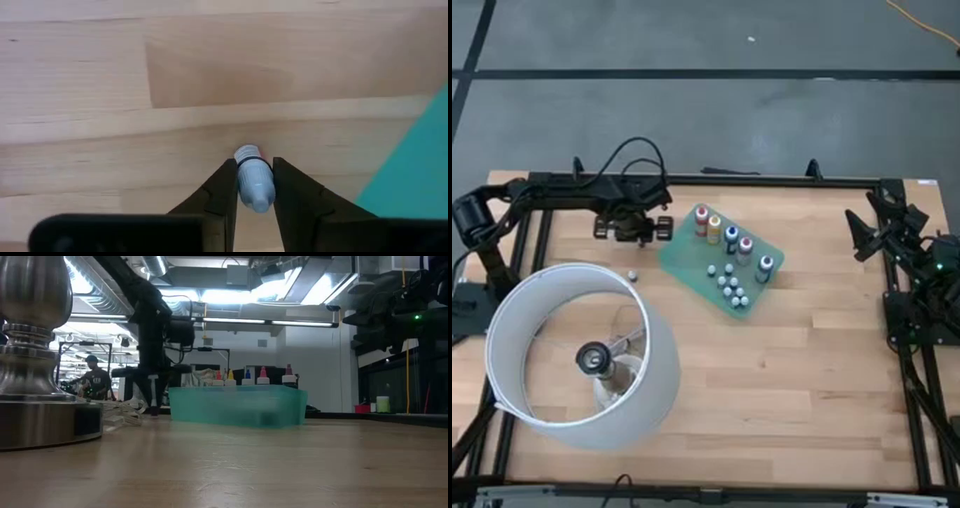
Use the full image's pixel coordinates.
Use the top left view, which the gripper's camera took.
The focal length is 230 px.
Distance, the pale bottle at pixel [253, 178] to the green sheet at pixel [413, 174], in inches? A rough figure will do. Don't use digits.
Five inches
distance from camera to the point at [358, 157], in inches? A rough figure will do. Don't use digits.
Six inches
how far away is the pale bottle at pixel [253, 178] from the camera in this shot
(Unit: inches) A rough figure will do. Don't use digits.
Four inches
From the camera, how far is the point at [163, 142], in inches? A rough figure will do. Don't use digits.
Five inches
